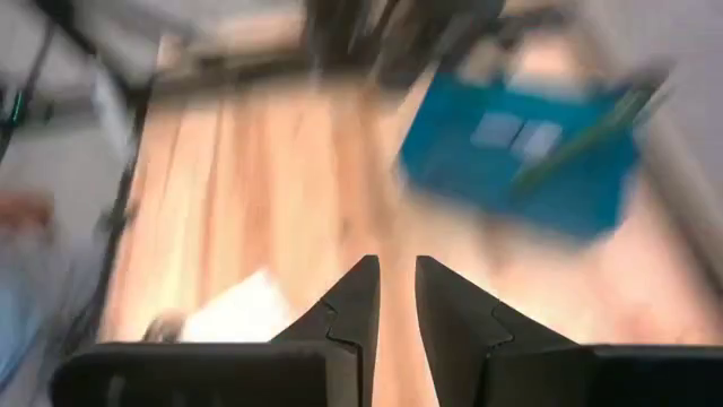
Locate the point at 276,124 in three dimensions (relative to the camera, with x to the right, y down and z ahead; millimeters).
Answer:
(-142, -132, 599)

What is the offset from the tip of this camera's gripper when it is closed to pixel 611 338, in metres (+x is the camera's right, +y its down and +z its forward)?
(0.259, 0.126, 0.285)

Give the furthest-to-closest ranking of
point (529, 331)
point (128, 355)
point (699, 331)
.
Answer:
point (699, 331), point (529, 331), point (128, 355)

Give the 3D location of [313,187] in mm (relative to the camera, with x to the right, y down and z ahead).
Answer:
(-72, -27, 534)

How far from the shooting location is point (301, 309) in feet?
1.49

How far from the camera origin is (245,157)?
0.58 metres

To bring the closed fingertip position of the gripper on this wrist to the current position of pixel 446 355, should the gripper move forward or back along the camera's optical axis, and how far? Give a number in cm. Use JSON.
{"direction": "back", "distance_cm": 3.1}

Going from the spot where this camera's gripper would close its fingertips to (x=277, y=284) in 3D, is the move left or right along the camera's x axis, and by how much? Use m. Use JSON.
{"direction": "left", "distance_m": 0.121}

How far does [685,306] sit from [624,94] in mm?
273

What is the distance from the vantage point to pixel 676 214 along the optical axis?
0.44 m

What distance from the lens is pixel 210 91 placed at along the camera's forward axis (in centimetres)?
64.3

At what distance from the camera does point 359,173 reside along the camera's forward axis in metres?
0.54

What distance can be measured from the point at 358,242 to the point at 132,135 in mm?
444

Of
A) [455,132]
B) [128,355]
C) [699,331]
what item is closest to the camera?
[128,355]

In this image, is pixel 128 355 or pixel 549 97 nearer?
pixel 128 355

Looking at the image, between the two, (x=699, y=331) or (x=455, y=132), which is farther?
(x=455, y=132)

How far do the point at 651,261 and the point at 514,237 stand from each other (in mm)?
153

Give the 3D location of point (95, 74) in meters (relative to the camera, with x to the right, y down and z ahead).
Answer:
(-0.413, -0.202, 0.559)

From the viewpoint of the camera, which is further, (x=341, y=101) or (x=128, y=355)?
(x=341, y=101)

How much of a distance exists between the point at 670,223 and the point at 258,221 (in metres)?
0.53

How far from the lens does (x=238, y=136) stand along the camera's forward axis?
0.60 metres

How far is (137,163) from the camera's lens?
23.59 inches

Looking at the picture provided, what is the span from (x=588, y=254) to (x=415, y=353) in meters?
0.24

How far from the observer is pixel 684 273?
0.41 metres

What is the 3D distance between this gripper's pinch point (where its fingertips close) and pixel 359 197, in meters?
0.41

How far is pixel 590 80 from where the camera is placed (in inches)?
21.80

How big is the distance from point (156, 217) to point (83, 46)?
269 millimetres
